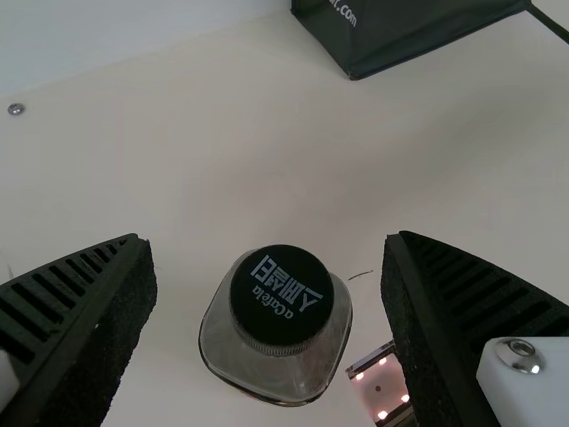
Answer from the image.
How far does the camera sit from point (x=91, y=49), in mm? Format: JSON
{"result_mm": 383}
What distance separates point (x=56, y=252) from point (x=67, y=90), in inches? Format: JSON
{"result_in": 6.8}
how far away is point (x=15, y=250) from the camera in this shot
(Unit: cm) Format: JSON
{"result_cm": 31.5}
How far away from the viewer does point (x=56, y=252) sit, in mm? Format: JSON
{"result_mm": 316}
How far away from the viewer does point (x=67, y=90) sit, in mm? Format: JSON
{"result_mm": 388}
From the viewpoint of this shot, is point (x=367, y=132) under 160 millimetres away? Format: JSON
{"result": false}
